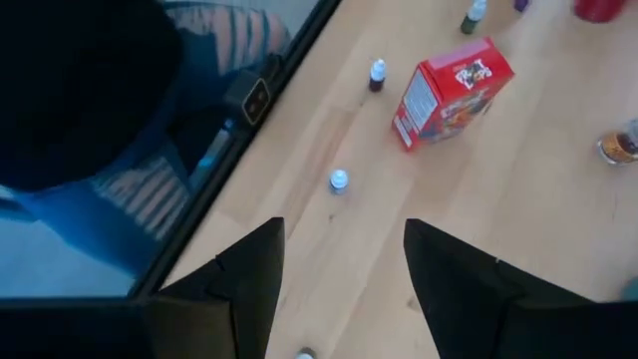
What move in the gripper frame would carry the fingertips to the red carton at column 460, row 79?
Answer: Right 10.7 centimeters, then up 3.8 centimeters, then forward 18.3 centimeters.
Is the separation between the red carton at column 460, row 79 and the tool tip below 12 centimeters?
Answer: No.
